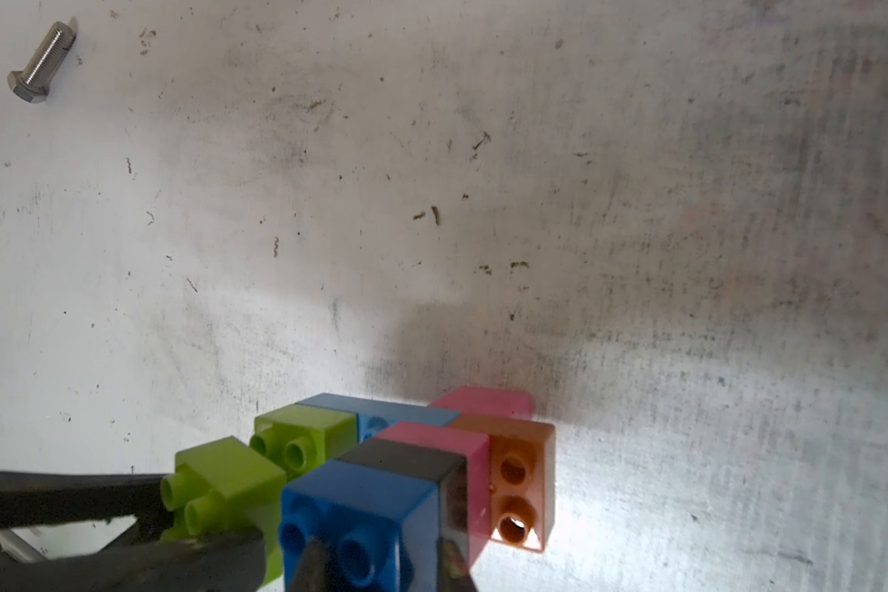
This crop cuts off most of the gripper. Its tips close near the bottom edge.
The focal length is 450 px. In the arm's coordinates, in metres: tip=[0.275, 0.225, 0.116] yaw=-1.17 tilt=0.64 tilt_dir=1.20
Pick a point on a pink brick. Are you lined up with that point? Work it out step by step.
Pink brick: pixel (461, 442)
Going straight down, the gripper lands at: (387, 571)
Error right in the image ≈ 0.002 m
Error up in the image ≈ 0.014 m
Image right, in the arm's axes = (cos(yaw), sin(yaw)) = (cos(-1.17), sin(-1.17)) = (0.390, -0.921)
Image up, in the arm's axes = (-sin(yaw), cos(yaw)) = (0.921, 0.390)
Move = error right * image right + error up * image up = 0.002 * (0.390, -0.921) + 0.014 * (0.921, 0.390) = (0.014, 0.004) m
Goal = tip + move = (0.275, 0.225) + (0.014, 0.004) = (0.289, 0.229) m
Length of the move = sqrt(0.014^2 + 0.004^2) = 0.015 m
Lined up (within 0.02 m)? 0.015 < 0.02, so yes
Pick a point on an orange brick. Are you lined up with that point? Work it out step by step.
Orange brick: pixel (520, 438)
Going straight down, the gripper lands at: (387, 571)
Error right in the image ≈ 0.015 m
Error up in the image ≈ 0.014 m
Image right, in the arm's axes = (cos(yaw), sin(yaw)) = (cos(-1.17), sin(-1.17)) = (0.390, -0.921)
Image up, in the arm's axes = (-sin(yaw), cos(yaw)) = (0.921, 0.390)
Move = error right * image right + error up * image up = 0.015 * (0.390, -0.921) + 0.014 * (0.921, 0.390) = (0.019, -0.008) m
Goal = tip + move = (0.275, 0.225) + (0.019, -0.008) = (0.294, 0.217) m
Length of the move = sqrt(0.019^2 + (-0.008)^2) = 0.021 m
Lined up (within 0.02 m)? 0.021 >= 0.02, so no
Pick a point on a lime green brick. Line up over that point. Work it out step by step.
Lime green brick: pixel (222, 489)
Going straight down, the gripper lands at: (387, 571)
Error right in the image ≈ -0.061 m
Error up in the image ≈ 0.000 m
Image right, in the arm's axes = (cos(yaw), sin(yaw)) = (cos(-1.17), sin(-1.17)) = (0.390, -0.921)
Image up, in the arm's axes = (-sin(yaw), cos(yaw)) = (0.921, 0.390)
Move = error right * image right + error up * image up = -0.061 * (0.390, -0.921) + 0.000 * (0.921, 0.390) = (-0.024, 0.056) m
Goal = tip + move = (0.275, 0.225) + (-0.024, 0.056) = (0.251, 0.281) m
Length of the move = sqrt((-0.024)^2 + 0.056^2) = 0.061 m
Already lined up (within 0.02 m)? 0.061 >= 0.02, so no
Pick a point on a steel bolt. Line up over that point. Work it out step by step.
Steel bolt: pixel (29, 81)
Going straight down, the gripper lands at: (387, 571)
Error right in the image ≈ -0.372 m
Error up in the image ≈ 0.206 m
Image right, in the arm's axes = (cos(yaw), sin(yaw)) = (cos(-1.17), sin(-1.17)) = (0.390, -0.921)
Image up, in the arm's axes = (-sin(yaw), cos(yaw)) = (0.921, 0.390)
Move = error right * image right + error up * image up = -0.372 * (0.390, -0.921) + 0.206 * (0.921, 0.390) = (0.045, 0.423) m
Goal = tip + move = (0.275, 0.225) + (0.045, 0.423) = (0.320, 0.648) m
Length of the move = sqrt(0.045^2 + 0.423^2) = 0.425 m
Already lined up (within 0.02 m)? 0.425 >= 0.02, so no
